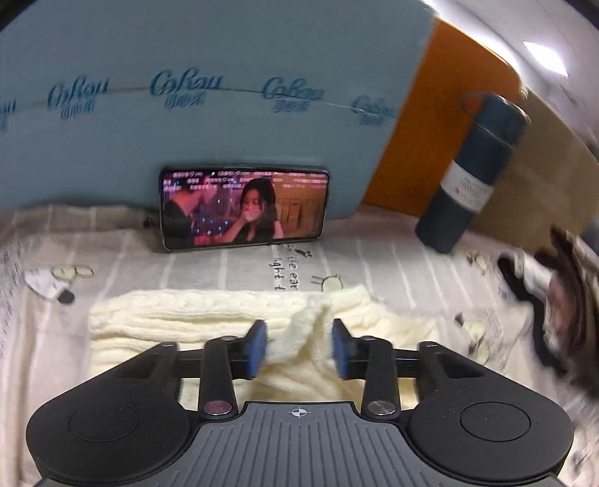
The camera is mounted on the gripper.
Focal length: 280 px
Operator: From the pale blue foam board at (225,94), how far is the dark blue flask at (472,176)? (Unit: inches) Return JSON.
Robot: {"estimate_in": 10.9}
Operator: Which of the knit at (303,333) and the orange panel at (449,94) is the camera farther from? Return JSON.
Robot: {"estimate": "orange panel"}
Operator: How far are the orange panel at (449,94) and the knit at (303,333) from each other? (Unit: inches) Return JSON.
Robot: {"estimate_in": 13.3}
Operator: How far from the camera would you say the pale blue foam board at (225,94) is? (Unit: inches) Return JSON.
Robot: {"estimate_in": 7.1}
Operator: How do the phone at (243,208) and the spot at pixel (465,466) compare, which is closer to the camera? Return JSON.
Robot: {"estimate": "spot at pixel (465,466)"}
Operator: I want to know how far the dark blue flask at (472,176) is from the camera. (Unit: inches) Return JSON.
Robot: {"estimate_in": 10.8}
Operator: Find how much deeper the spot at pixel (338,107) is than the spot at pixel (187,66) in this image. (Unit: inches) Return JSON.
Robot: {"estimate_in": 2.8}
